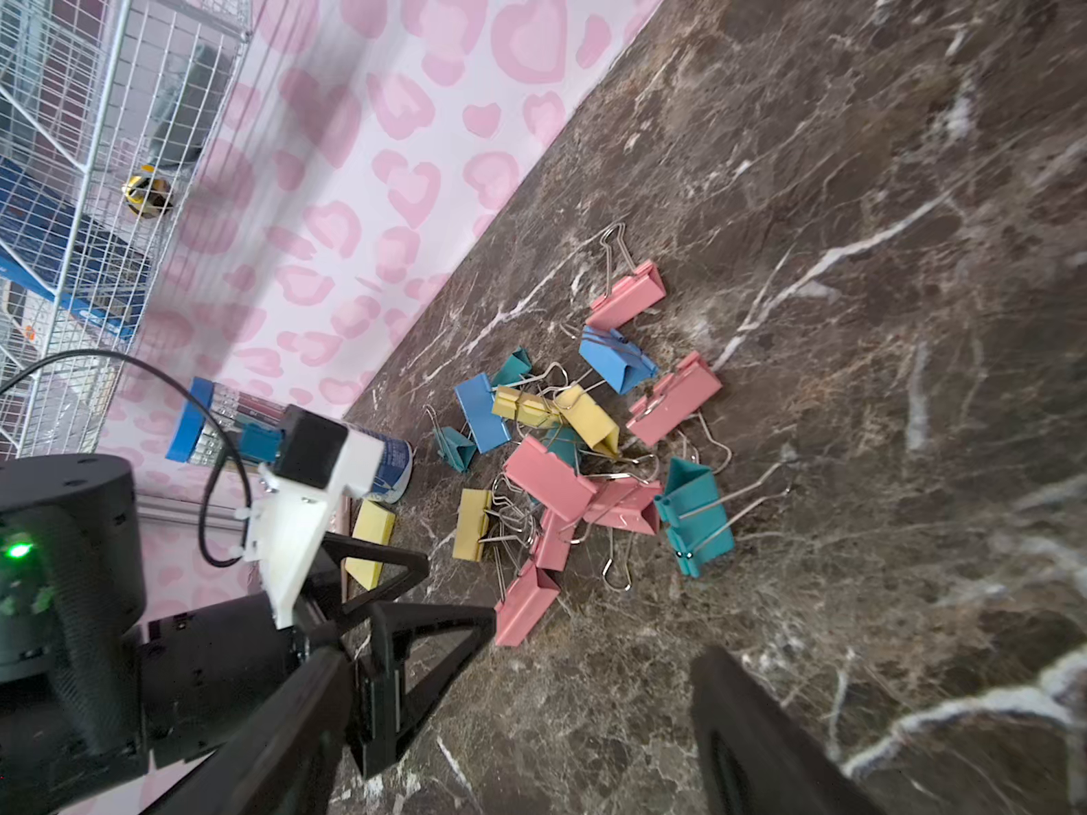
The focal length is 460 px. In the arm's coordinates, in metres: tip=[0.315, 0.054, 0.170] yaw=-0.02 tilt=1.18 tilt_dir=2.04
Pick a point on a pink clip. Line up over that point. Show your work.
Pink clip: pixel (524, 603)
Spot straight below the gripper: (808, 681)
Gap right in the picture ≈ -0.146 m
Gap up in the picture ≈ 0.039 m
Picture right, in the arm's axes = (cos(yaw), sin(yaw)) = (cos(-0.02), sin(-0.02)) = (1.000, -0.020)
Picture up, in the arm's axes = (-sin(yaw), cos(yaw)) = (0.020, 1.000)
Move = gap right × picture right + gap up × picture up = -0.146 × (1.000, -0.020) + 0.039 × (0.020, 1.000) = (-0.145, 0.042) m
Target = tip + move = (0.315, 0.054) + (-0.145, 0.042) = (0.170, 0.096) m
Length of the move = √((-0.145)² + 0.042²) = 0.151 m
Lined up before the move (within 0.02 m)? 0.151 ≥ 0.02, so no
